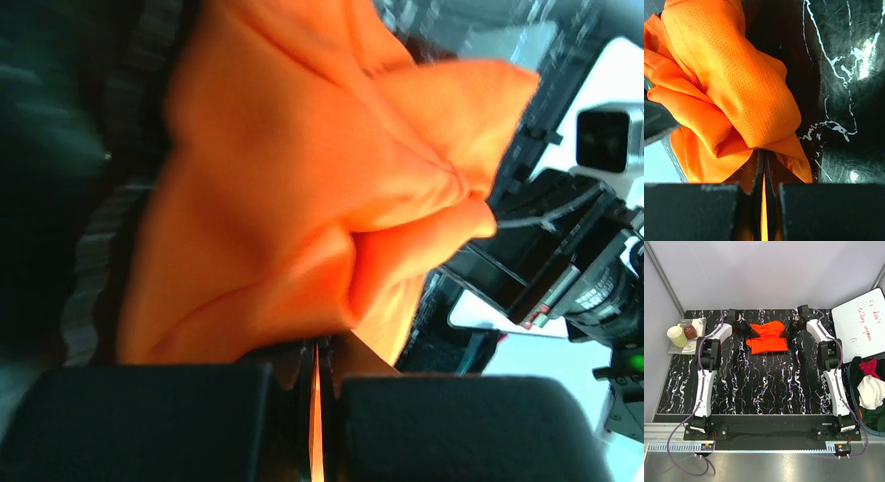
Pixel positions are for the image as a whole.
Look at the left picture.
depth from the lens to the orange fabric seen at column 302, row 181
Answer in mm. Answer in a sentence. The orange fabric seen at column 302, row 181 lies at roughly 81 millimeters from the camera.
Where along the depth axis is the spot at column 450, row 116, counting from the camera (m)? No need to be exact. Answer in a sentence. The distance from the camera to the spot at column 450, row 116 is 0.14 meters.
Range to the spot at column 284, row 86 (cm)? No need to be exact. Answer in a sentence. From the lens, the spot at column 284, row 86 is about 8 centimeters away.
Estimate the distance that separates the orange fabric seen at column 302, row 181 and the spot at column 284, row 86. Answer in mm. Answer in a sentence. The distance of the orange fabric seen at column 302, row 181 from the spot at column 284, row 86 is about 19 millimeters.
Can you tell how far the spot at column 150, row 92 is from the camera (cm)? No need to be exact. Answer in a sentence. In this image, the depth of the spot at column 150, row 92 is roughly 7 centimeters.
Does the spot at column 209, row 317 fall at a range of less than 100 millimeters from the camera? Yes
